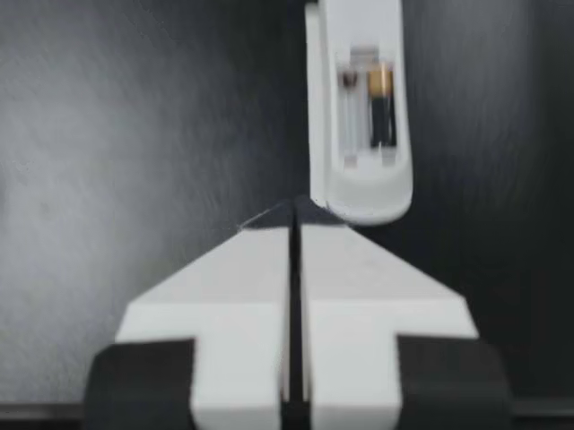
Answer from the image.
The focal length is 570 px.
Between the surface at (550, 55) and the surface at (164, 141), how far is it? Give it in centimetres. Tell me briefly.
=> Straight line: 22.9 centimetres.
In this picture, how far from the camera is the surface at (60, 60)? Give it in centimetres. Tell me briefly.
=> About 34.5 centimetres from the camera.
Find the distance between the surface at (418, 153) and the camera. Give it in centimetres. Tell me briefly.
=> Maybe 32.2 centimetres.
Tell me the distance from the camera to the surface at (235, 311). Give it in centimetres. Tell me briefly.
=> Roughly 6.8 centimetres.
